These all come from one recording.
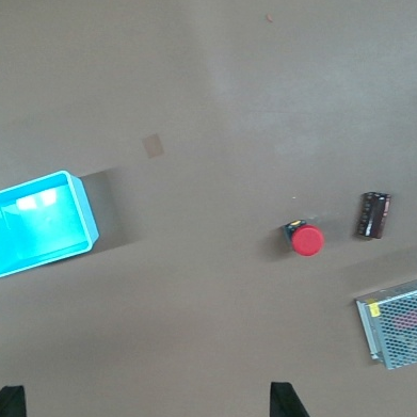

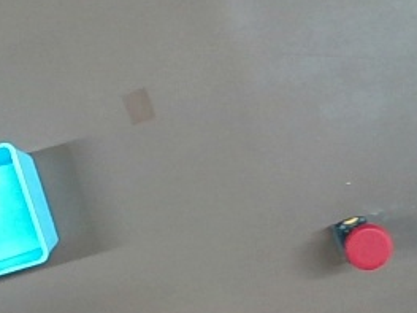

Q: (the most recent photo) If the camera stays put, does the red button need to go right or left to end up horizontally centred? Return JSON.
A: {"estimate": "left"}
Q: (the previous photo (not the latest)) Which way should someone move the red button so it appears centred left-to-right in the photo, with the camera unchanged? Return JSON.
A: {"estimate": "left"}
